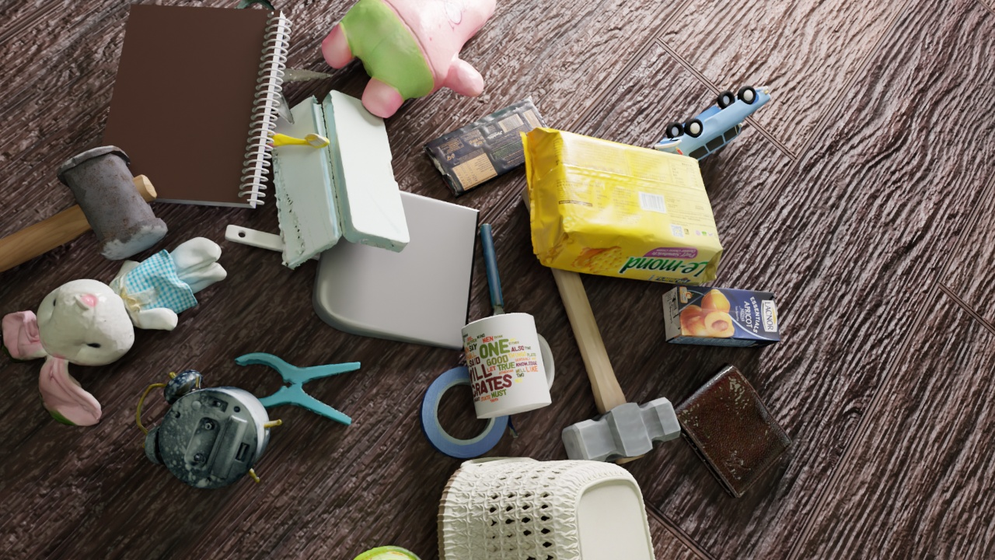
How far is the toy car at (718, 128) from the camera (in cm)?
89.1
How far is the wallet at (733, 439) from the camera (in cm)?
80.1
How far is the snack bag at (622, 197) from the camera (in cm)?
80.1
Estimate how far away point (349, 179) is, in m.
0.698
